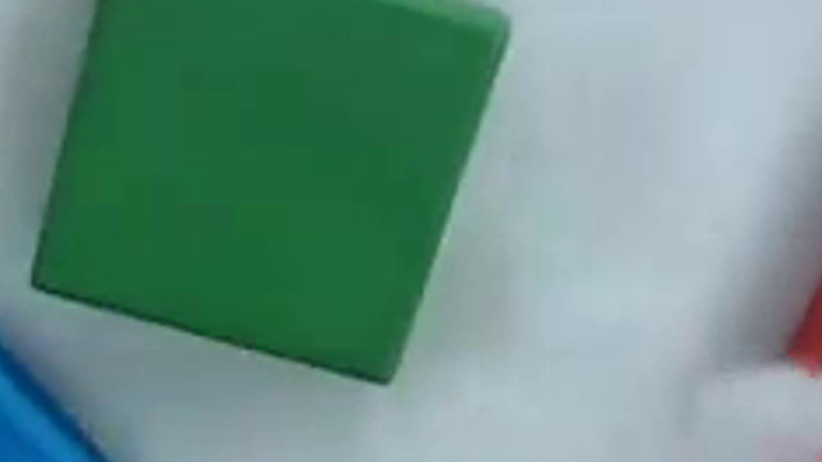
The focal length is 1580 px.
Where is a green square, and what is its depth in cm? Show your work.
Location: (274, 120)
Endpoints: (77, 95), (448, 199)
Size in the image = √((448 - 77)² + (199 - 95)²) = 385 px
Physical size ≈ 3.5 cm
Distance = focal length · physical size / size in the image = 1580 · 3.5 / 385 = 14.4 cm
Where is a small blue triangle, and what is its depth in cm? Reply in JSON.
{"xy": [1, 460], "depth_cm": 15.3}
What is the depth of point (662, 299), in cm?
15.2
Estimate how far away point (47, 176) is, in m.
0.152
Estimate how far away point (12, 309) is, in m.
0.157
